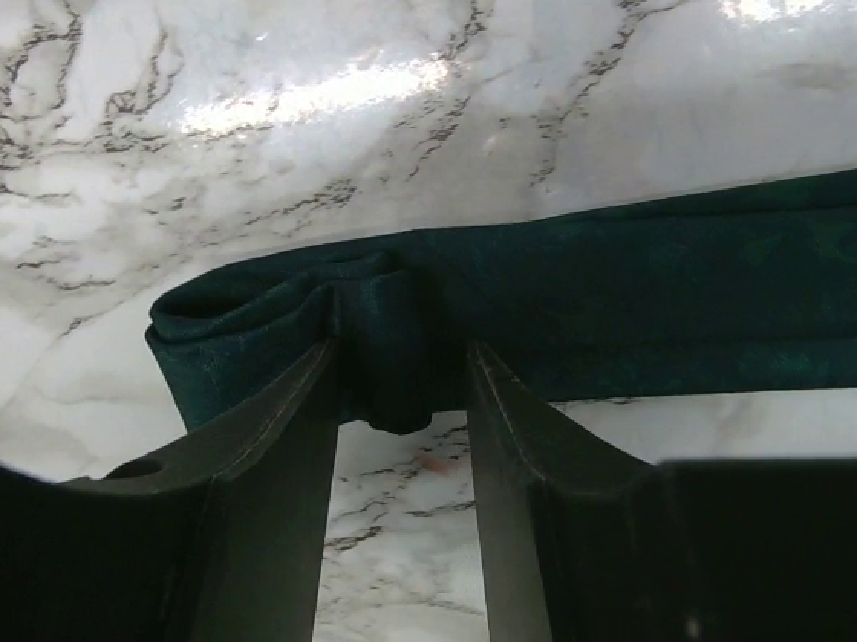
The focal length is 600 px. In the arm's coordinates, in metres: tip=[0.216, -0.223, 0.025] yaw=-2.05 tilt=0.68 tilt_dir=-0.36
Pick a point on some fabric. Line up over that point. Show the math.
Fabric: at (770, 286)
Where the gripper would land: (400, 357)
Offset right in the image ≈ 0.089 m
Offset up in the image ≈ 0.018 m
Image right, in the arm's axes = (cos(yaw), sin(yaw)) = (cos(-2.05), sin(-2.05)) = (-0.461, -0.887)
Image up, in the arm's axes = (-sin(yaw), cos(yaw)) = (0.887, -0.461)
Move = offset right × image right + offset up × image up = 0.089 × (-0.461, -0.887) + 0.018 × (0.887, -0.461) = (-0.025, -0.087) m
New position = tip + move = (0.216, -0.223) + (-0.025, -0.087) = (0.191, -0.310) m
Length of the move = √((-0.025)² + (-0.087)²) = 0.091 m
Lined up before the move (within 0.02 m)? 0.091 ≥ 0.02, so no
